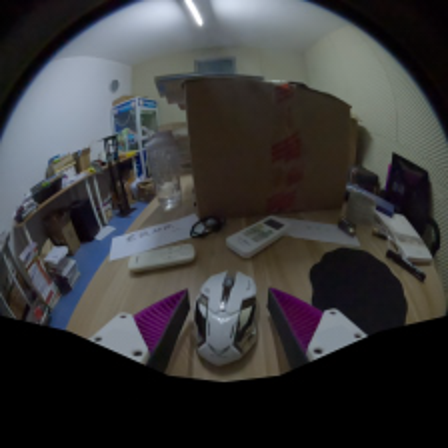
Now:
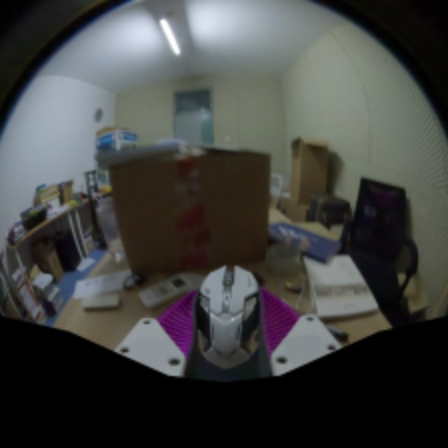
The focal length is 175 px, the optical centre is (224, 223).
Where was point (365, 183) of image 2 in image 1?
[396, 159]
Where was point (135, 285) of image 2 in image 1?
[210, 231]
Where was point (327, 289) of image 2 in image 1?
[402, 236]
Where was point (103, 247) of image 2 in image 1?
[124, 213]
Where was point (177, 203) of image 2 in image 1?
[275, 128]
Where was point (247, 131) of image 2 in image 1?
hidden
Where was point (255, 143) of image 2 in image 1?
hidden
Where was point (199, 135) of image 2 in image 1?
hidden
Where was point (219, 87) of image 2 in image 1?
[242, 56]
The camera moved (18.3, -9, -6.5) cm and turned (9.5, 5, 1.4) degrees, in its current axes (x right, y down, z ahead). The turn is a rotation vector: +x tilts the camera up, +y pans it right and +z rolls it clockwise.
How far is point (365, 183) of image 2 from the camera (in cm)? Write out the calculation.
In image 1: (396, 159)
Lens distortion: too large to triangulate
Depth: about 93.8 cm
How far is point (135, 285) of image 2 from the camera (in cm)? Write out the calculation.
In image 1: (210, 231)
Lens distortion: too large to triangulate
Depth: about 40.8 cm
